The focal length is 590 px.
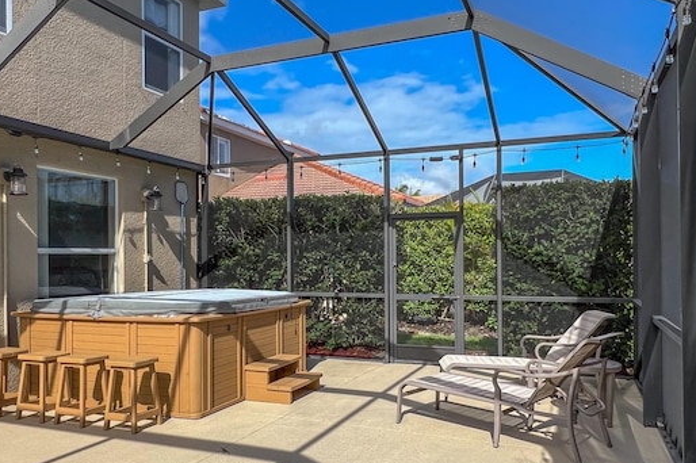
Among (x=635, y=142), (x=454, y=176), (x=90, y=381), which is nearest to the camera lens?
(x=90, y=381)

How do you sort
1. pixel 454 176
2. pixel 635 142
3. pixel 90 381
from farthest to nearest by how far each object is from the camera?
1. pixel 454 176
2. pixel 635 142
3. pixel 90 381

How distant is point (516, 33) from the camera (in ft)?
17.9

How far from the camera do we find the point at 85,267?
22.6ft

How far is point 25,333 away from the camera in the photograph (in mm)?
5563

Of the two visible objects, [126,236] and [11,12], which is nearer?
[11,12]

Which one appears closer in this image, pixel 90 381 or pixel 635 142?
pixel 90 381

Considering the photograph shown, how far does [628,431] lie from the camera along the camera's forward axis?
479cm

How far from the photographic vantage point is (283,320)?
21.4 ft

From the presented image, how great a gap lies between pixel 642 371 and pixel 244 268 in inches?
212

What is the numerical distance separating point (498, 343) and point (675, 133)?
3.76m

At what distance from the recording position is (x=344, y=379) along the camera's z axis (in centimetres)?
674

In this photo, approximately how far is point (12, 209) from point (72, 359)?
196cm

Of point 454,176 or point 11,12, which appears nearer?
point 11,12

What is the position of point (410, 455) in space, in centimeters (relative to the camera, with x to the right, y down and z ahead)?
(44, 155, 405)

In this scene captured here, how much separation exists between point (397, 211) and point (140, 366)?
4.39 metres

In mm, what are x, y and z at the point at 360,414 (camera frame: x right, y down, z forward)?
(113, 1613, 5149)

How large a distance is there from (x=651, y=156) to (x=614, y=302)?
80.7 inches

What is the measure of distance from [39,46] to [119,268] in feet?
8.78

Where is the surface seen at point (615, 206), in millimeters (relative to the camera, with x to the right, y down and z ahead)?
(3135, -290, 7057)

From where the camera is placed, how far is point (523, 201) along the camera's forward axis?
7491 millimetres

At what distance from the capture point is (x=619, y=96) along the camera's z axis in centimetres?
583

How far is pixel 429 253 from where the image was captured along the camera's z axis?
7.95 m
